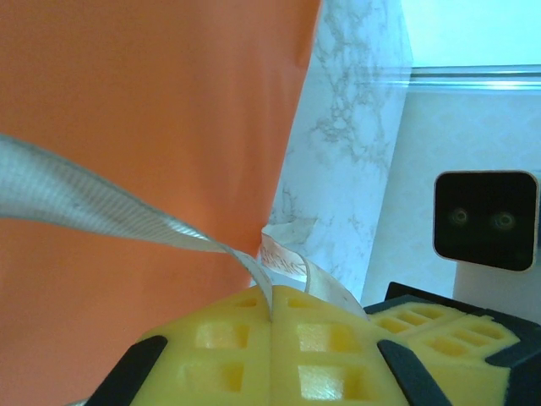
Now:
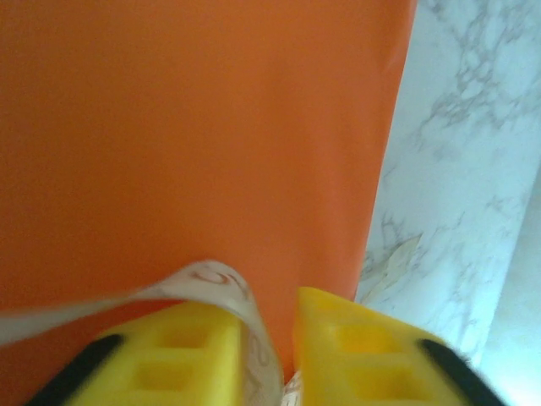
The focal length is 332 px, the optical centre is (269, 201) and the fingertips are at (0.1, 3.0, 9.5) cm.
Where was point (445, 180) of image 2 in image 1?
[322, 181]
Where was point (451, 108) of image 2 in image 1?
[328, 129]
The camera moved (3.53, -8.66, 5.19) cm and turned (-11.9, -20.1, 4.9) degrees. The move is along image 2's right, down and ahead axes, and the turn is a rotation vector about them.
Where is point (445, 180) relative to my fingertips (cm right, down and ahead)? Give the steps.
In image 1: (322, 181)
Lens distortion: small
Corrected for the turn = (322, 181) rotated by (11.9, 20.1, -4.9) degrees = (454, 91)
Shift in y = 91 - 180 = -89 px
Pixels from centre = 91 - 201 = -110 px
Depth = (focal length · move down - pixels from centre · move ahead) / shift = (332 · (-8.66) - (-110) · 5.19) / (-89) = (-2875.12 - (-570.9)) / (-89) = -2304.22 / (-89) = 25.9 cm
Right of the camera = (x - centre x) · depth / focal length = (445 - 269) · 25.9 / 332 = 13.7 cm
Down from the camera = (y - centre y) · depth / focal length = (180 - 201) · 25.9 / 332 = -1.6 cm
From the fingertips = (right, down, depth) - fingertips = (13.7, -1.6, 25.9) - (0.1, 3.0, 9.5) = (13.6, -4.6, 16.4) cm
Between the fingers? no
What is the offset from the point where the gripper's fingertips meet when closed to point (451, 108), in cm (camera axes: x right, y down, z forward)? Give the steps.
In image 1: (328, 129)
Lens distortion: small
Corrected for the turn = (328, 129) rotated by (11.9, 20.1, -4.9) degrees = (461, 23)
Shift in y = 23 - 108 = -85 px
Pixels from centre = 23 - 201 = -178 px
Depth = (focal length · move down - pixels from centre · move ahead) / shift = (332 · (-8.66) - (-178) · 5.19) / (-85) = (-2875.12 - (-923.82)) / (-85) = -1951.3 / (-85) = 23.0 cm
Right of the camera = (x - centre x) · depth / focal length = (451 - 269) · 23.0 / 332 = 12.6 cm
Down from the camera = (y - centre y) · depth / focal length = (108 - 201) · 23.0 / 332 = -6.4 cm
From the fingertips = (right, down, depth) - fingertips = (12.6, -6.4, 23.0) - (0.1, 3.0, 9.5) = (12.5, -9.4, 13.5) cm
Between the fingers? no
